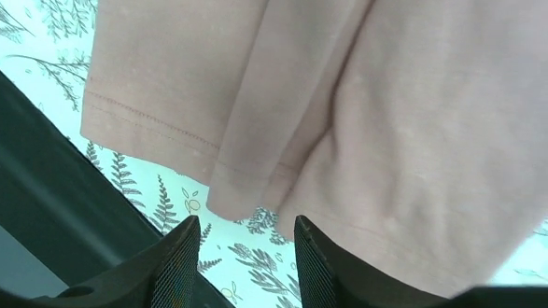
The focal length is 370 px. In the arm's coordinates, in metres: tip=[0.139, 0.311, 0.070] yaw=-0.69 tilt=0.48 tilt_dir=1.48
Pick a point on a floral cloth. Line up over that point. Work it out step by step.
Floral cloth: at (23, 3)
Where the gripper would land: (273, 172)
Gap right in the picture ≈ -0.138 m
Gap up in the picture ≈ 0.079 m
Picture right, in the arm's axes = (cos(yaw), sin(yaw)) = (cos(-0.69), sin(-0.69)) = (0.771, -0.637)
Picture up, in the arm's axes = (-sin(yaw), cos(yaw)) = (0.637, 0.771)
Move = gap right · picture right + gap up · picture up = -0.138 · (0.771, -0.637) + 0.079 · (0.637, 0.771) = (-0.056, 0.149) m
New position = tip + move = (0.139, 0.311) + (-0.056, 0.149) = (0.083, 0.460) m
Length of the move = √((-0.056)² + 0.149²) = 0.159 m
Lined up already (within 0.02 m)? 0.159 ≥ 0.02, so no
